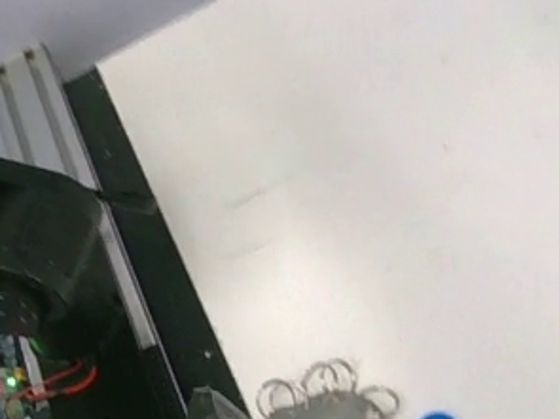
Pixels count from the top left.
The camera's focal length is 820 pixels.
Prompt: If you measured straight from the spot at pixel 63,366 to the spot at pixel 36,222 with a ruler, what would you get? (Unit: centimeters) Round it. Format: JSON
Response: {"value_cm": 13}

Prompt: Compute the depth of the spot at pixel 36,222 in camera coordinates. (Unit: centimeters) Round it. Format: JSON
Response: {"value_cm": 43}

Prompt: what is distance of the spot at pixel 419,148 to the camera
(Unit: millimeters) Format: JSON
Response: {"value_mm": 570}

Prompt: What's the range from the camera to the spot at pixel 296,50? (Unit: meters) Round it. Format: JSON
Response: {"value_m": 0.65}

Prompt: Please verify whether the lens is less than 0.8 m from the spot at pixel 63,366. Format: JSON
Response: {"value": true}

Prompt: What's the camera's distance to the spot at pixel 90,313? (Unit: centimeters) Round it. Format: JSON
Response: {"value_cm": 52}

